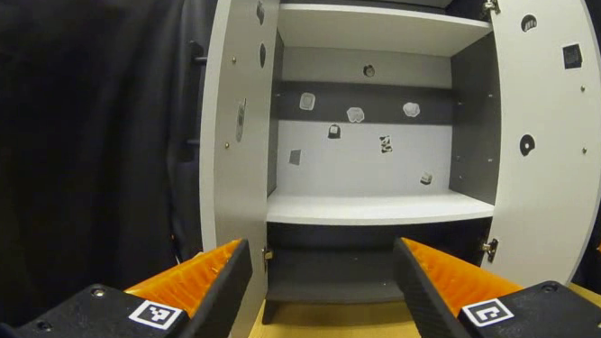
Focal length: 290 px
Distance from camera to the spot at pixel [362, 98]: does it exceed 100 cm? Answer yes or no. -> No.
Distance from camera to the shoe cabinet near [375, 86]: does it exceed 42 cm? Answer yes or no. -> Yes.
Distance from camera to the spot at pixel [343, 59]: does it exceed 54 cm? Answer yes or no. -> Yes.
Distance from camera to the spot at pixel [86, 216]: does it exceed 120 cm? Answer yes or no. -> No.
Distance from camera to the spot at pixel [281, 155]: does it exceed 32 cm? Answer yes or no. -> Yes.
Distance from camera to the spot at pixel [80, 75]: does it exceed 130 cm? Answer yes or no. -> No.
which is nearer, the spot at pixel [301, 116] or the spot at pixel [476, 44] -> The spot at pixel [476, 44].
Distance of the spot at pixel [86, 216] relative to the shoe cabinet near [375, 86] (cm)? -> Roughly 89.8 cm.
